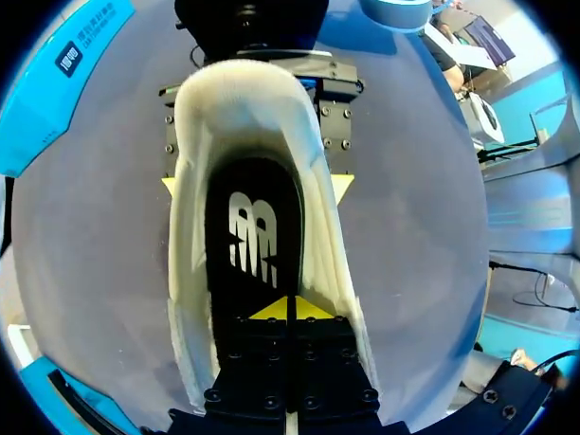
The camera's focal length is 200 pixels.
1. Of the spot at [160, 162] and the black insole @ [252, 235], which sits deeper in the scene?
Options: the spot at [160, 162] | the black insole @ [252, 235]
the spot at [160, 162]
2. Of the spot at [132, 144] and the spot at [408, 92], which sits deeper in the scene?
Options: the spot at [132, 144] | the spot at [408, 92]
the spot at [408, 92]
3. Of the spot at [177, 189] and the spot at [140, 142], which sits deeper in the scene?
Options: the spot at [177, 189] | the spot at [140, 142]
the spot at [140, 142]
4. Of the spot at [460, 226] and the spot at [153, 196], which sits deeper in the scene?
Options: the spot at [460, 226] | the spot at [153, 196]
the spot at [460, 226]
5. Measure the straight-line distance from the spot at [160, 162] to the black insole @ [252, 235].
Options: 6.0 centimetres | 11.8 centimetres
11.8 centimetres
